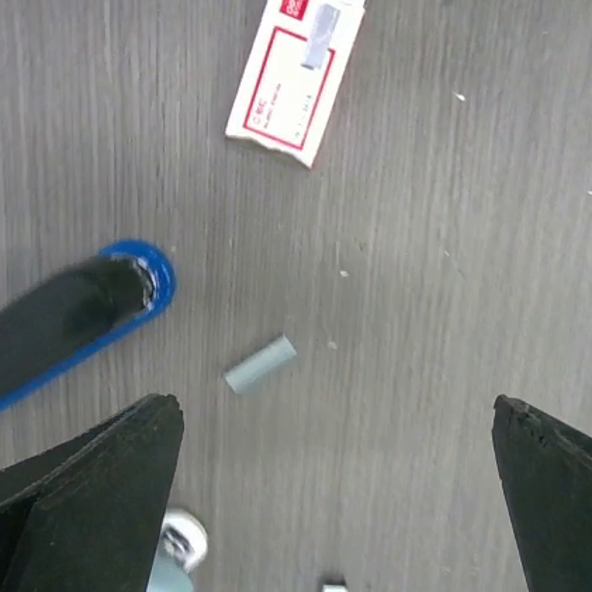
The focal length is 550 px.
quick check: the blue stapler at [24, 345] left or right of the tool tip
left
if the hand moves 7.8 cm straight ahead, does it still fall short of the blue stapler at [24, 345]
no
